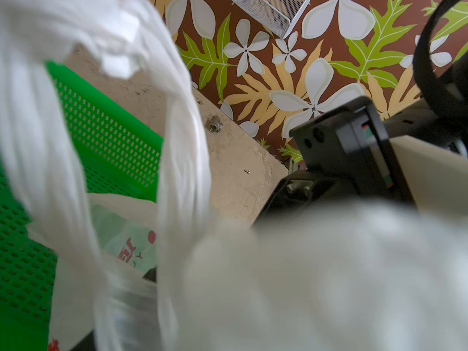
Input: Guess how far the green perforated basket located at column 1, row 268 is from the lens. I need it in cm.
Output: 22.0 cm
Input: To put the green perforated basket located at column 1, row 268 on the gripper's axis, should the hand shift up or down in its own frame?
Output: down
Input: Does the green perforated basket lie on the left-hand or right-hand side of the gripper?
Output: left
